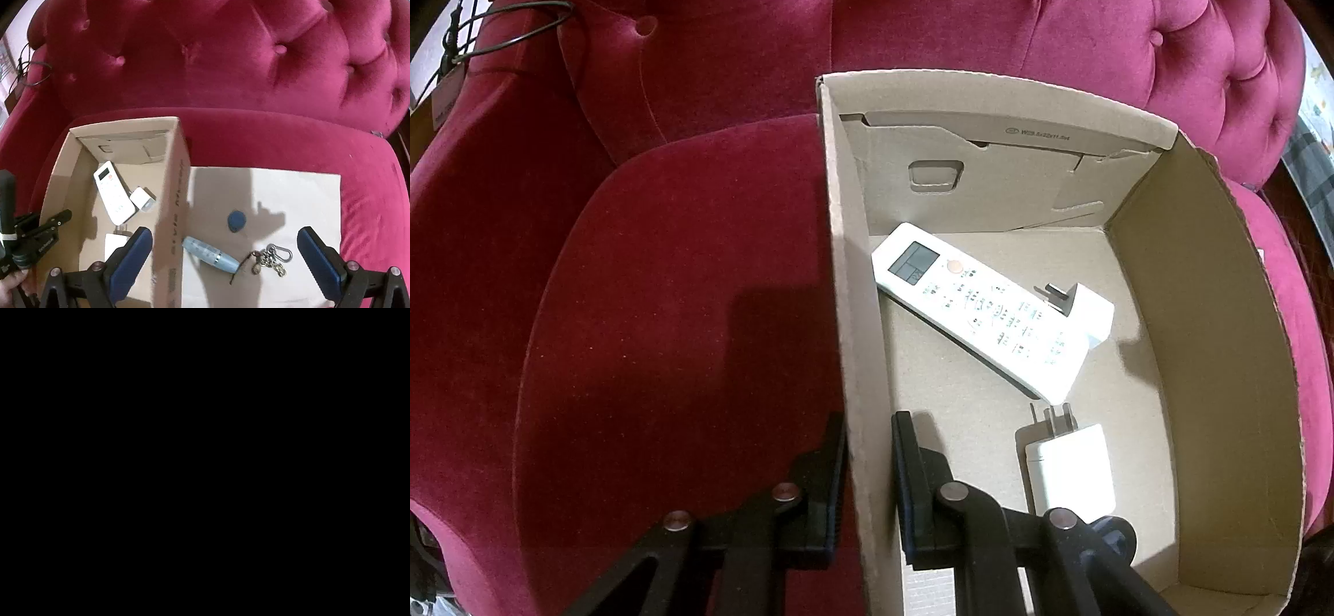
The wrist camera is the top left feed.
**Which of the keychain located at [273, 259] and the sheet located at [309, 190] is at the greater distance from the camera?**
sheet

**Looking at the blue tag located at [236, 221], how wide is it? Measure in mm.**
31

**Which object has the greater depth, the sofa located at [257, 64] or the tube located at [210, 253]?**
sofa

